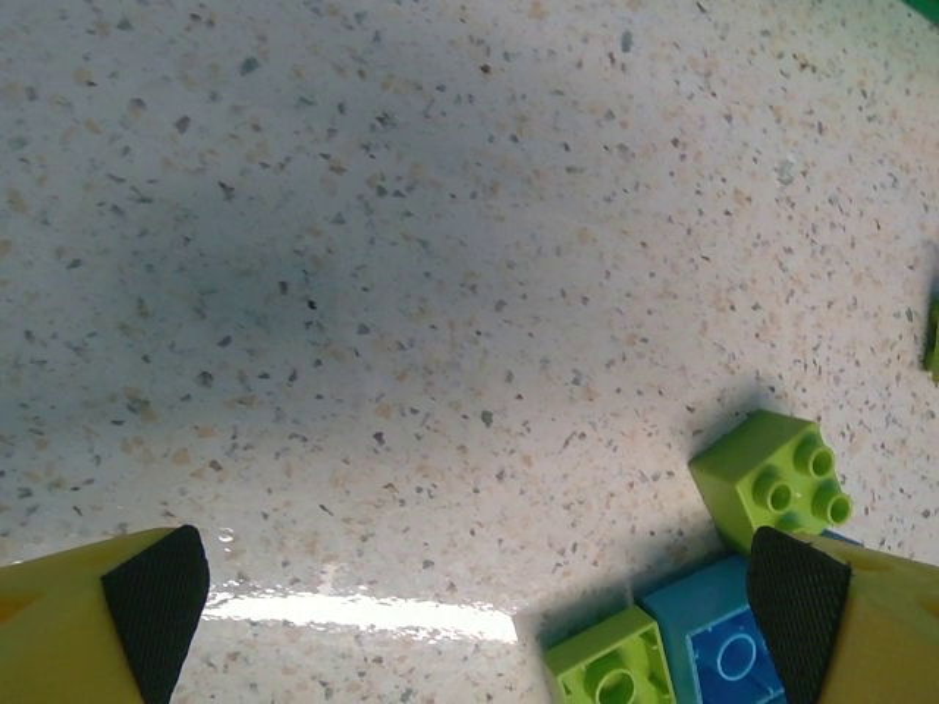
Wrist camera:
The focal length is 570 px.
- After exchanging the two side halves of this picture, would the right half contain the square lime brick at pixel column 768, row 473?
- no
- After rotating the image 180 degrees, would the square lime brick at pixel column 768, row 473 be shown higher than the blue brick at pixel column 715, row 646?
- no
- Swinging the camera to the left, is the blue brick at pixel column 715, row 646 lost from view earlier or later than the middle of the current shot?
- earlier
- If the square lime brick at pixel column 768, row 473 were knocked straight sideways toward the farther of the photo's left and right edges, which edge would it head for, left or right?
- left
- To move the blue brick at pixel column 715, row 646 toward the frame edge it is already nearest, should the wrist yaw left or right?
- left
